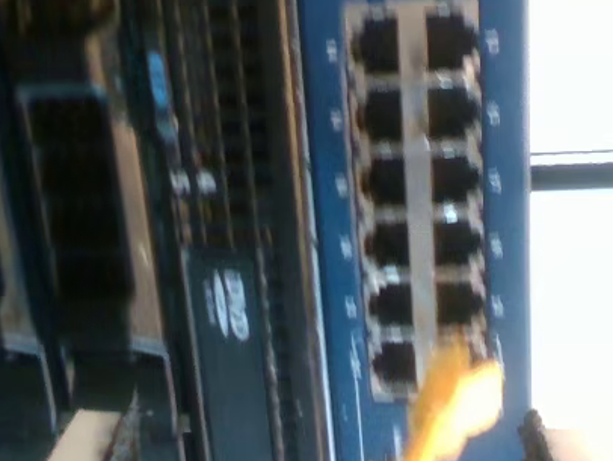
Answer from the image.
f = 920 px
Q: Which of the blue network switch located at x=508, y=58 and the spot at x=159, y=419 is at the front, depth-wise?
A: Should be the blue network switch located at x=508, y=58.
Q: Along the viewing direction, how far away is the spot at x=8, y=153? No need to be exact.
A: I'd estimate 0.19 m.
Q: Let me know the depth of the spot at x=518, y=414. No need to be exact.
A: Maybe 0.20 m.
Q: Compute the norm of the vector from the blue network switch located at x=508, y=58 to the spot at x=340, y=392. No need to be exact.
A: I get 0.08 m.
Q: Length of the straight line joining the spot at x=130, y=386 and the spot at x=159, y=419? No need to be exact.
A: Just about 0.01 m.
